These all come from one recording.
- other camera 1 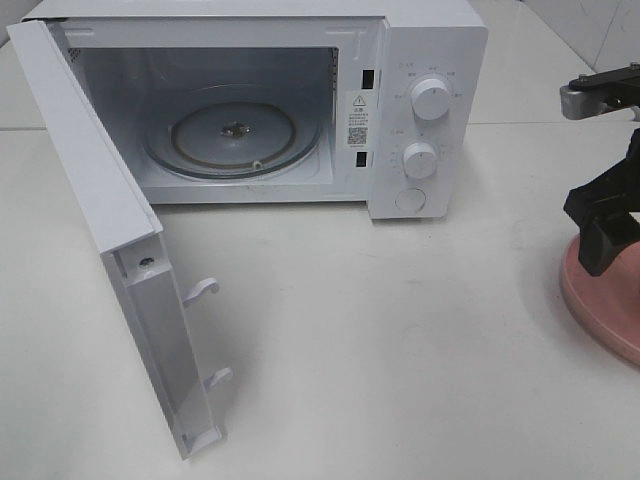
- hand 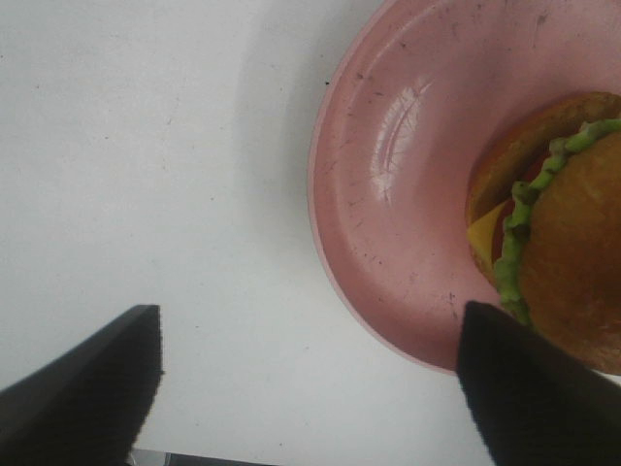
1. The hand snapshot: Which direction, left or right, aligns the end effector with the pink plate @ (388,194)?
right
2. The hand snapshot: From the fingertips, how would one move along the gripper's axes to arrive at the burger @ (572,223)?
97 millimeters right; 5 millimeters up; 63 millimeters forward
